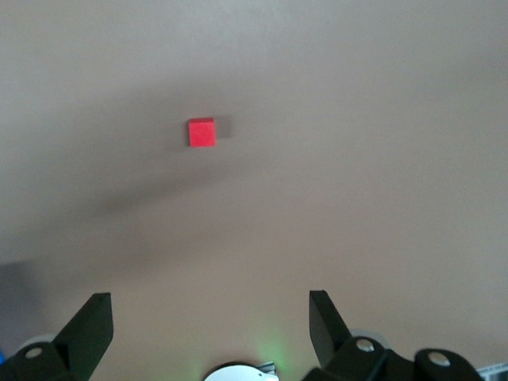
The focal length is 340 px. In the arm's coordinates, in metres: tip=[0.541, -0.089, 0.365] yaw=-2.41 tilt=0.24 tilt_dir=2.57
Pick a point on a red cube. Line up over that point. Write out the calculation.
Red cube: pixel (201, 127)
Where the gripper would land: (207, 136)
Error right in the picture ≈ -0.009 m
Error up in the picture ≈ 0.012 m
Picture right, in the arm's axes = (cos(yaw), sin(yaw)) = (cos(-2.41), sin(-2.41)) = (-0.744, -0.668)
Picture up, in the arm's axes = (-sin(yaw), cos(yaw)) = (0.668, -0.744)
Move = error right × picture right + error up × picture up = -0.009 × (-0.744, -0.668) + 0.012 × (0.668, -0.744) = (0.015, -0.003) m
New position = tip + move = (0.541, -0.089) + (0.015, -0.003) = (0.556, -0.092) m
Distance to move = √(0.015² + (-0.003)²) = 0.015 m
Lined up already (within 0.02 m)? 0.015 < 0.02, so yes
